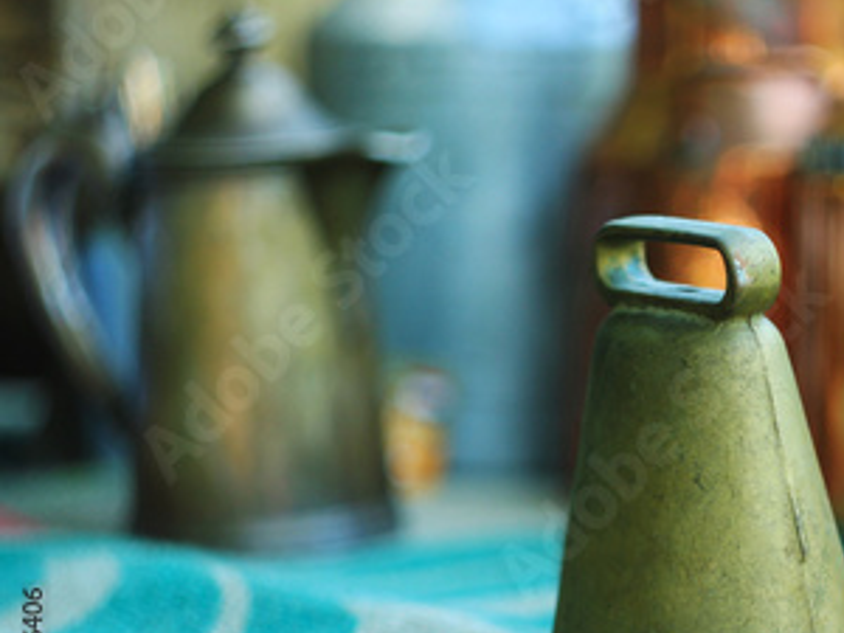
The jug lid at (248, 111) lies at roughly 33.6 in from the camera.
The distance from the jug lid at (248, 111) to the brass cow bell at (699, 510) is 12.3 in.
